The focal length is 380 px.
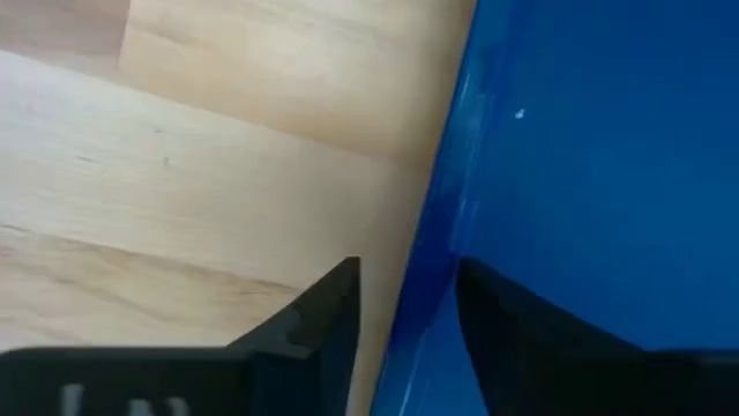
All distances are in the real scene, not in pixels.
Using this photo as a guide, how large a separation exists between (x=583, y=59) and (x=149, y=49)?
0.345 ft

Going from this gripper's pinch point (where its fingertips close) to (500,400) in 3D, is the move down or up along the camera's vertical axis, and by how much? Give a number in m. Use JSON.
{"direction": "down", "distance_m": 0.021}

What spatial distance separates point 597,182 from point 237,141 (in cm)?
9.7

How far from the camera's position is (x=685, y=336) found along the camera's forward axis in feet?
0.39

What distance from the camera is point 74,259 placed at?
91mm

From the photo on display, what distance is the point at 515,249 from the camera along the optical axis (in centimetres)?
10.4

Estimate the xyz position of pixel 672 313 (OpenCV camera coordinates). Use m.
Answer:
(0.093, 0.032, 0.116)

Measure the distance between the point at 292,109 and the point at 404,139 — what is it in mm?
29

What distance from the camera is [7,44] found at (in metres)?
0.08

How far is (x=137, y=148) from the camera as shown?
0.09 metres

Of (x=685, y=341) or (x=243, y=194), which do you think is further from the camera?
(x=685, y=341)

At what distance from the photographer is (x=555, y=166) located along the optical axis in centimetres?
10.1

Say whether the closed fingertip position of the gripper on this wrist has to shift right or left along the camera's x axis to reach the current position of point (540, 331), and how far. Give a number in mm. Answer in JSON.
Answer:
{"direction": "right", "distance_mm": 18}

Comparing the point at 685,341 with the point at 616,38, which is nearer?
the point at 616,38

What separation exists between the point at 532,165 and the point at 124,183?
0.10m

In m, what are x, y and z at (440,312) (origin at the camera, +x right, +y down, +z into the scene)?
(0.018, 0.028, 0.104)

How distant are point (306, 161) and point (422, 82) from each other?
0.114 ft

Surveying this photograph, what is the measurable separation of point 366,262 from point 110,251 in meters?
0.06

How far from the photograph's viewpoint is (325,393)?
6.1 cm

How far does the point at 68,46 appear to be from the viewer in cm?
8.2

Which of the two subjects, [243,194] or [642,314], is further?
[642,314]

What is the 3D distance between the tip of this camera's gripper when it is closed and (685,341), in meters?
0.09

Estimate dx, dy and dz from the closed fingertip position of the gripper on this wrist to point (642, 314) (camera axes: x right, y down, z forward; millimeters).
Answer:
(72, 13, 5)

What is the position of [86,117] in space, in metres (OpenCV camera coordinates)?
(-0.066, -0.022, 0.085)

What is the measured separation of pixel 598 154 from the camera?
10.2 centimetres
